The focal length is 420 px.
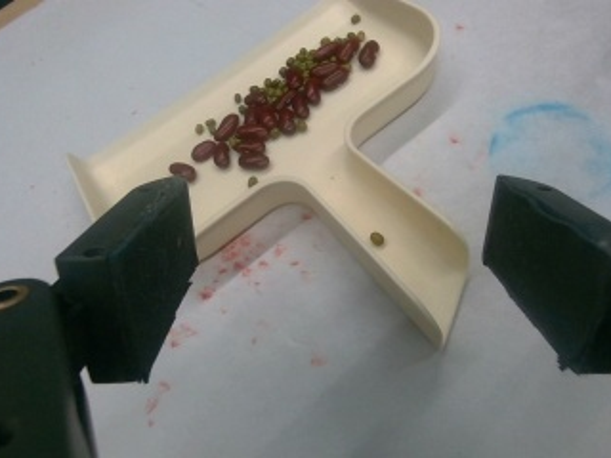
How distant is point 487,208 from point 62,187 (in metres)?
0.214

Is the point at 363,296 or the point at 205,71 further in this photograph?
the point at 205,71

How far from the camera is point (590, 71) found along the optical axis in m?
0.171

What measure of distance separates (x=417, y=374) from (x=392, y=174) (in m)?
0.081

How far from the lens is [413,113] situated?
186 mm

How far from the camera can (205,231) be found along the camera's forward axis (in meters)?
0.169

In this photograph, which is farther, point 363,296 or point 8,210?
point 8,210

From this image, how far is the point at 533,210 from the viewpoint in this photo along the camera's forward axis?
8.3 centimetres

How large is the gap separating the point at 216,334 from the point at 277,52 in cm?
16.0

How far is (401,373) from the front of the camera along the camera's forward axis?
13.3cm

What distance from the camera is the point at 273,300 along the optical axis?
158mm

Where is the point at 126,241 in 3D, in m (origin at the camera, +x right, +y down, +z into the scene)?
(-0.032, 0.002, 0.075)

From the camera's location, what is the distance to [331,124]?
7.67 inches

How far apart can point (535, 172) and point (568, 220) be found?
0.091 m

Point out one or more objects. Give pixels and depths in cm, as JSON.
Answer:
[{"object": "beans", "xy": [283, 98], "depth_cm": 20.8}]

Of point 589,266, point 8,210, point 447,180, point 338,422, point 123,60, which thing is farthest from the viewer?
point 123,60

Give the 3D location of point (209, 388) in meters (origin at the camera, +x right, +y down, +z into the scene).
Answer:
(-0.034, 0.057, 0.149)

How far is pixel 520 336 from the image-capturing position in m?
0.129
